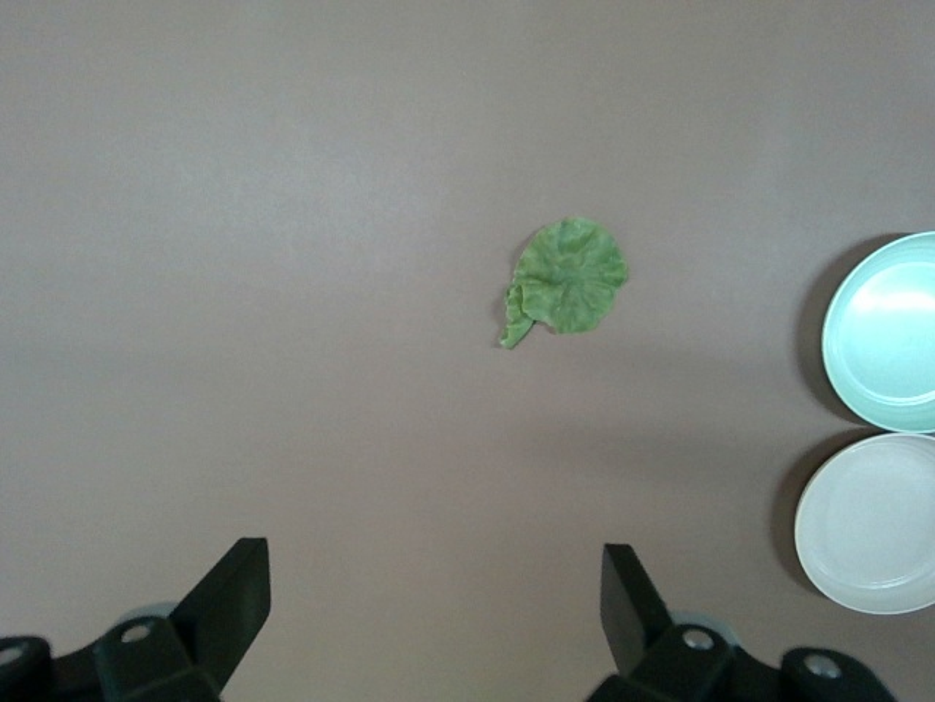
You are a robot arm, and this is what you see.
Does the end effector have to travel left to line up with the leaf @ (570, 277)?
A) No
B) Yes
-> A
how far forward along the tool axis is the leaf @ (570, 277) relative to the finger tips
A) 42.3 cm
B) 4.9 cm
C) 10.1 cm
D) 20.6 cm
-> A
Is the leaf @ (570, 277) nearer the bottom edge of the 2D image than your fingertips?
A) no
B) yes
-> A
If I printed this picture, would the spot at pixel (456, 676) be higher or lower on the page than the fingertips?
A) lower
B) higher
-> A
